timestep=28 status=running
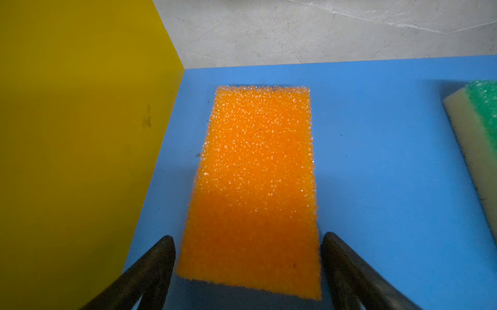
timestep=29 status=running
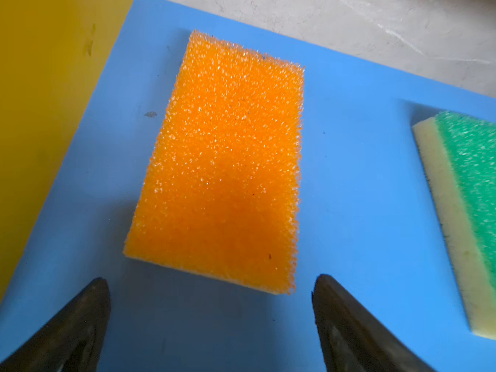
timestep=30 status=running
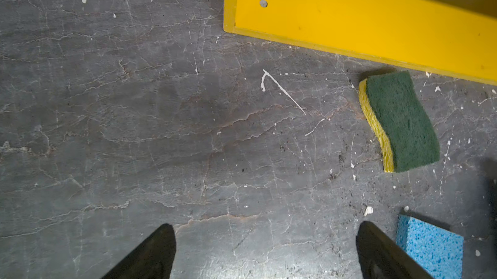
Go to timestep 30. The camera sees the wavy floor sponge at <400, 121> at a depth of 25 cm.
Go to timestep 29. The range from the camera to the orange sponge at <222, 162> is 11 cm.
